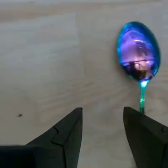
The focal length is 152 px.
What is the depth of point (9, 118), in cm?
11.0
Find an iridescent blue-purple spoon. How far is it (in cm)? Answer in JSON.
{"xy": [138, 51], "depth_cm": 10.2}
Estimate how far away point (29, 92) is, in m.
0.108
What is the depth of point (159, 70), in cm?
11.4
